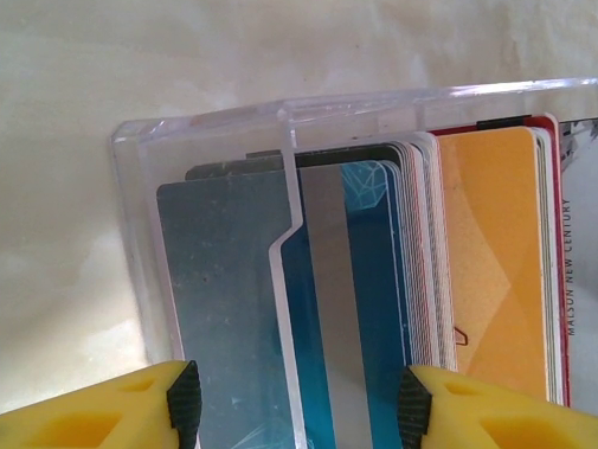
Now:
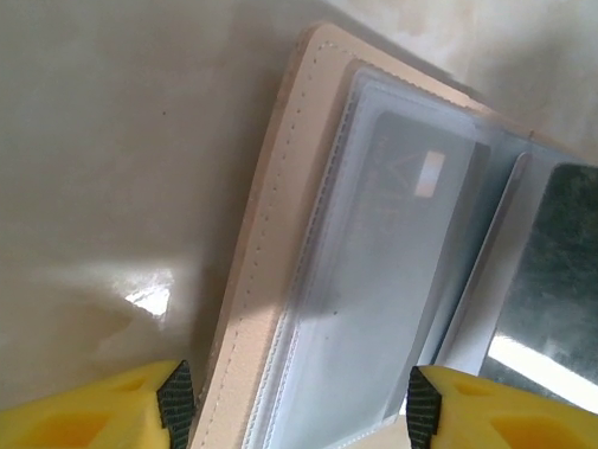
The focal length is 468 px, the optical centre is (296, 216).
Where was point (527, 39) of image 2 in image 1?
out of view
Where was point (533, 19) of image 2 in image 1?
out of view
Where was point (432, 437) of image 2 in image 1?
on the gripper
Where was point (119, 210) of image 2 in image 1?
out of view
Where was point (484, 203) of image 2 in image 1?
out of view
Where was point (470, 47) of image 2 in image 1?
out of view
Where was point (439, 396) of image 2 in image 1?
on the gripper
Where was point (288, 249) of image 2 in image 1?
out of view
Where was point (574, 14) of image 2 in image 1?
out of view
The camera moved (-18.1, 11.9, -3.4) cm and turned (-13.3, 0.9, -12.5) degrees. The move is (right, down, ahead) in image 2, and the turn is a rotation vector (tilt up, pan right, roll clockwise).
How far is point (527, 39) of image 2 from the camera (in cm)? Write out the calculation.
In image 1: out of view, so can't triangulate
Depth by eye ≈ 13.5 cm
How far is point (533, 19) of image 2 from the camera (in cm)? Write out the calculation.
In image 1: out of view, so can't triangulate
Depth by eye ≈ 13.3 cm
